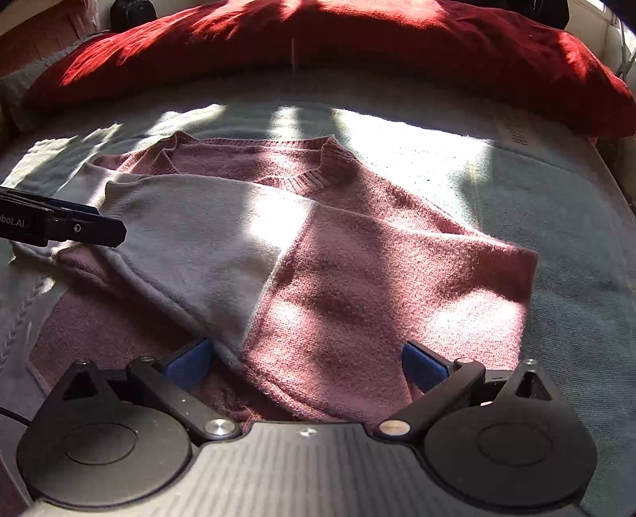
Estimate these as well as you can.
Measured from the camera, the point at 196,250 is 0.178 m away.
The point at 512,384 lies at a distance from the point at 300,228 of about 0.145 m.
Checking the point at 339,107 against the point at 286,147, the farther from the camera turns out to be the point at 339,107.
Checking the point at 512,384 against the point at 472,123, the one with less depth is the point at 512,384.
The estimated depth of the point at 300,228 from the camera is 0.182 m.
